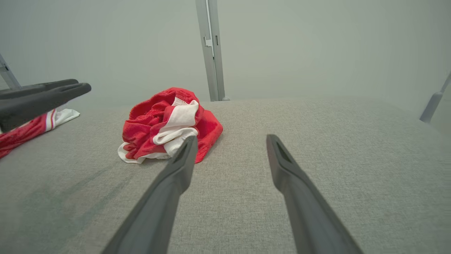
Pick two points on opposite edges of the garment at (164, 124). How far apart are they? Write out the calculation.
Physical size ≈ 15.2 cm
Edges: (123, 125), (221, 124)
Size in the image = √((221 − 123)² + (125 − 124)²) = 98 px
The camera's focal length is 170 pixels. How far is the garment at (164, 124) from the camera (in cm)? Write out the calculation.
Depth = focal length × physical size ÷ size in the image = 170 × 15.2 ÷ 98 = 26.4 cm
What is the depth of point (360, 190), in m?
0.211
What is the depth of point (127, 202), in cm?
22.2
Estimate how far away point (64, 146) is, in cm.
33.9
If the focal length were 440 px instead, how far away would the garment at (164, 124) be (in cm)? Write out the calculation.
Depth = focal length × physical size ÷ size in the image = 440 × 15.2 ÷ 98 = 68.2 cm
